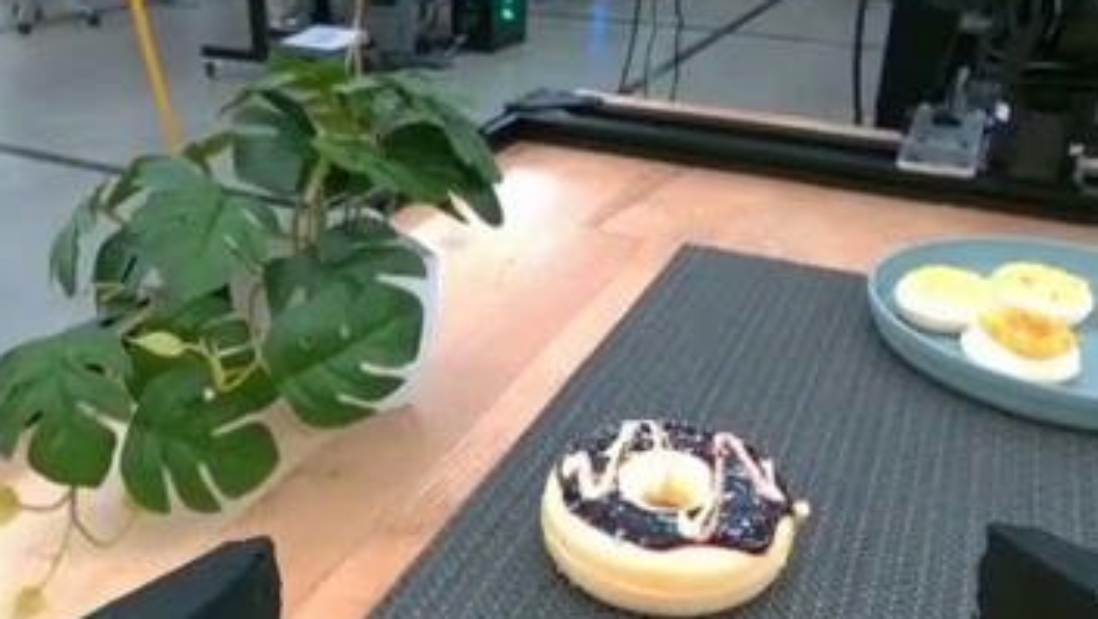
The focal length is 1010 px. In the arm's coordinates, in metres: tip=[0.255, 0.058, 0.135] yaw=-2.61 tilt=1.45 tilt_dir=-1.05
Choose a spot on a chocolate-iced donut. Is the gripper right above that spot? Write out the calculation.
Chocolate-iced donut: at (673, 517)
Where the gripper would land: below the picture
Gap right in the picture ≈ 0.040 m
Gap up in the picture ≈ 0.175 m
Picture right, in the arm's axes = (cos(yaw), sin(yaw)) = (cos(-2.61), sin(-2.61)) = (-0.862, -0.507)
Picture up, in the arm's axes = (-sin(yaw), cos(yaw)) = (0.507, -0.862)
Move = gap right * picture right + gap up * picture up = 0.040 * (-0.862, -0.507) + 0.175 * (0.507, -0.862) = (0.054, -0.171) m
Target = tip + move = (0.255, 0.058) + (0.054, -0.171) = (0.309, -0.113) m
Distance to move = sqrt(0.054^2 + (-0.171)^2) = 0.179 m
Lined up (within 0.02 m)? 0.179 >= 0.02, so no
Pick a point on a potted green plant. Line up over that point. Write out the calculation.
Potted green plant: at (256, 278)
Where the gripper would land: below the picture
Gap right in the picture ≈ -0.102 m
Gap up in the picture ≈ 0.239 m
Picture right, in the arm's axes = (cos(yaw), sin(yaw)) = (cos(-2.61), sin(-2.61)) = (-0.862, -0.507)
Picture up, in the arm's axes = (-sin(yaw), cos(yaw)) = (0.507, -0.862)
Move = gap right * picture right + gap up * picture up = -0.102 * (-0.862, -0.507) + 0.239 * (0.507, -0.862) = (0.209, -0.154) m
Target = tip + move = (0.255, 0.058) + (0.209, -0.154) = (0.464, -0.096) m
Distance to move = sqrt(0.209^2 + (-0.154)^2) = 0.260 m
Lined up already (within 0.02 m)? 0.260 >= 0.02, so no
